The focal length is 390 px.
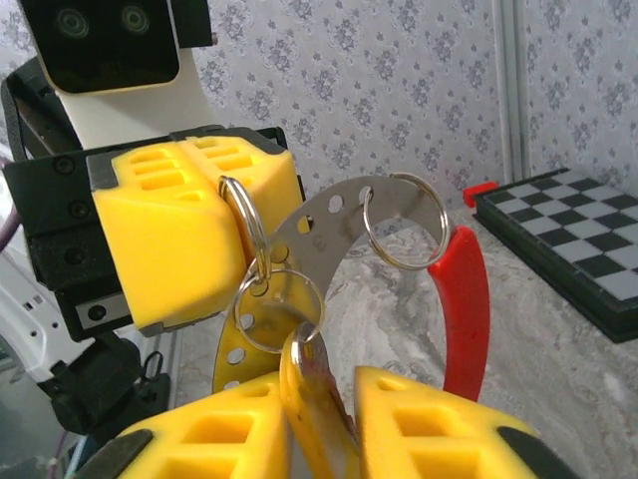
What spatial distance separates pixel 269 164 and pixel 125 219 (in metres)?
0.036

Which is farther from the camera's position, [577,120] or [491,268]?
[577,120]

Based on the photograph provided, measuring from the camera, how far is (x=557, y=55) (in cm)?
64.5

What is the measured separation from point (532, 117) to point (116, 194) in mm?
834

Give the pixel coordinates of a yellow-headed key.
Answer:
(304, 369)

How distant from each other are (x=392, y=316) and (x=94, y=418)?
369 mm

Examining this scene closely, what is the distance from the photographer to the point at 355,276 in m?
0.655

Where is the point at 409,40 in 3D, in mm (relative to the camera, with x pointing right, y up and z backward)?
(156, 351, -680)

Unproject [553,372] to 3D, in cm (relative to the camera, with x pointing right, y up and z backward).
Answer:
(23.9, -13.6, -39.5)

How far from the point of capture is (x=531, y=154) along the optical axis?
784 millimetres

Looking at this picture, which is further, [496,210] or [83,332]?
[496,210]

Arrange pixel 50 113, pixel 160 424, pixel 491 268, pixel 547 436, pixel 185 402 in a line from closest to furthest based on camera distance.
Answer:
pixel 160 424 → pixel 50 113 → pixel 547 436 → pixel 185 402 → pixel 491 268

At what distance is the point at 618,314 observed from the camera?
39.0 cm

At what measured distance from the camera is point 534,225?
1.864ft

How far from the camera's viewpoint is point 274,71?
0.645 m

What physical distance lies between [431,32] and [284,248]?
0.730 m

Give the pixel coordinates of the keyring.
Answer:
(366,220)

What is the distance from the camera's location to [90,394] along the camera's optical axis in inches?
15.21

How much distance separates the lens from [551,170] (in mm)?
744
